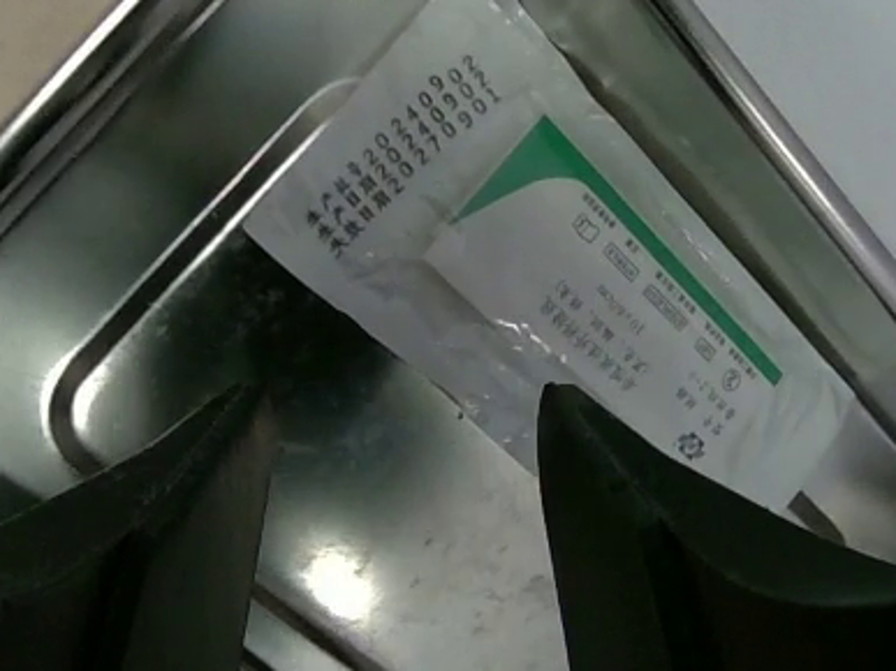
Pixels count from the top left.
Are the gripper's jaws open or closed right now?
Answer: They are open.
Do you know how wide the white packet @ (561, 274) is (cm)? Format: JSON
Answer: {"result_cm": 6.0}
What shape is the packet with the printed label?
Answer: The packet is a flat rectangle.
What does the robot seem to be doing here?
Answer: It seems to be reaching to pick up a sealed packet from a metal tray.
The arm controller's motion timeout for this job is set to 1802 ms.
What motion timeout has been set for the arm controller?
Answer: The motion timeout is set to 1802 ms.
